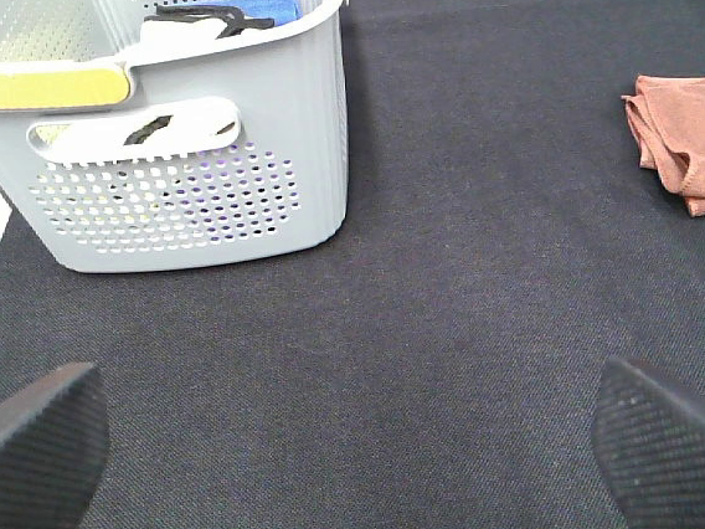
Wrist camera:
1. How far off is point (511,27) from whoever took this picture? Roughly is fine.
591 mm.
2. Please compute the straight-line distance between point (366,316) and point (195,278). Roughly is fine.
125 mm.
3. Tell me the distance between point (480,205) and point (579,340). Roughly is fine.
124 mm.
